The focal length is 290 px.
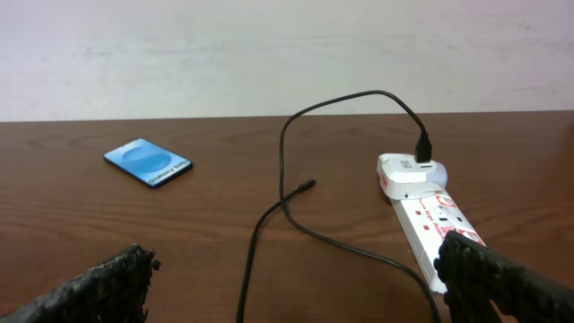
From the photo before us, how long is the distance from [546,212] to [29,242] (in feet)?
2.00

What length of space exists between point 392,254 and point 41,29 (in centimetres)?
70.3

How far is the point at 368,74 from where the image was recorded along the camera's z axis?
56.2cm

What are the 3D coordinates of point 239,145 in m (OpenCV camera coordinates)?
(-0.078, -0.025, 0.506)

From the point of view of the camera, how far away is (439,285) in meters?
0.26

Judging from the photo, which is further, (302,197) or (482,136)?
(482,136)

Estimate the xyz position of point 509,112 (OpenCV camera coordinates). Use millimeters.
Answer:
(454, -96, 580)

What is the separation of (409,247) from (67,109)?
0.71 metres

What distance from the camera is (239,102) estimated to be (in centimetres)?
60.1

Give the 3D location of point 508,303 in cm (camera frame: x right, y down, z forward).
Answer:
(5.1, 3.3, 6.6)

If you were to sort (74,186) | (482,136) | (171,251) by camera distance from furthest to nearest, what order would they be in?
(482,136) > (74,186) > (171,251)

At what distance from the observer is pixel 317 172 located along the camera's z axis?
0.43m

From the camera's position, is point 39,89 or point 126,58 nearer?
point 126,58

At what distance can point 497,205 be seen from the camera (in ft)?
1.16

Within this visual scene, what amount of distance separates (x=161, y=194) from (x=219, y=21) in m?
0.33

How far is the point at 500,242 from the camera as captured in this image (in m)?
0.31

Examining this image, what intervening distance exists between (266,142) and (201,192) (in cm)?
16.0

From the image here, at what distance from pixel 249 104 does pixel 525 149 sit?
19.19 inches

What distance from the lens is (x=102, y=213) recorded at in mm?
373

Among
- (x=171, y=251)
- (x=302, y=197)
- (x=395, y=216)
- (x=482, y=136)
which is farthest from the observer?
(x=482, y=136)

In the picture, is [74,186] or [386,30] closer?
[74,186]

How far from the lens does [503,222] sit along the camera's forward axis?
1.085 ft

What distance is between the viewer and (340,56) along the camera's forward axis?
21.50 inches
